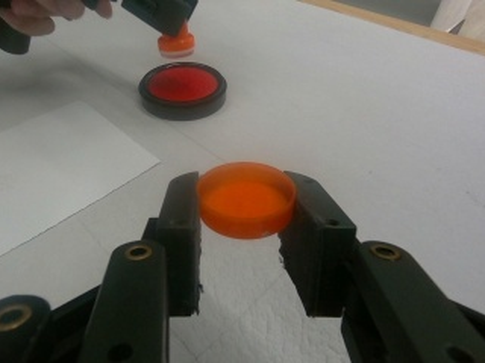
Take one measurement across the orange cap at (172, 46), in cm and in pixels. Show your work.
True size ≈ 2.6 cm
Edge pixels: (160, 53), (193, 35)
Apparent size = √((193 - 160)² + (53 - 35)²) = 38 px
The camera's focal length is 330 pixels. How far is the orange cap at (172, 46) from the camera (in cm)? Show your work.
Distance from the camera = focal length × true size / apparent size = 330 × 2.6 / 38 = 22.6 cm
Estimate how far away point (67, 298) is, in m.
0.15
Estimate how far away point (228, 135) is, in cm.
23.3
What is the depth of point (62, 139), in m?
0.23
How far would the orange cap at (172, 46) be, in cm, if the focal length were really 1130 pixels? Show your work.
Distance from the camera = focal length × true size / apparent size = 1130 × 2.6 / 38 = 77.3 cm
